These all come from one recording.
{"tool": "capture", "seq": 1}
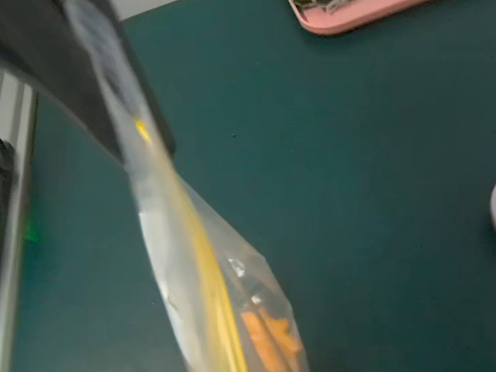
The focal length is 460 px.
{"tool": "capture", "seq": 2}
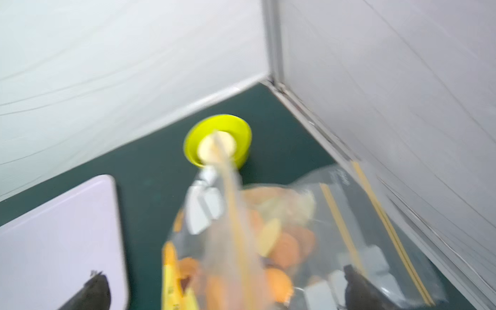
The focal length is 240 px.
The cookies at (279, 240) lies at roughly 316 mm from the camera.
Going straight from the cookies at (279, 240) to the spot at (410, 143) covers 199 mm.
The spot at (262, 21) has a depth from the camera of 515 mm.
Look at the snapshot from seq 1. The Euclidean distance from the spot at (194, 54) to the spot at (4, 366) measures 345 mm.
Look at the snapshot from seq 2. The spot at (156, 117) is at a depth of 547 mm.
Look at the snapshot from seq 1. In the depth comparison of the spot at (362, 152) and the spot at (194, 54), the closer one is the spot at (362, 152).
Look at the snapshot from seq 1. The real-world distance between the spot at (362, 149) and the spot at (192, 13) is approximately 304 mm.
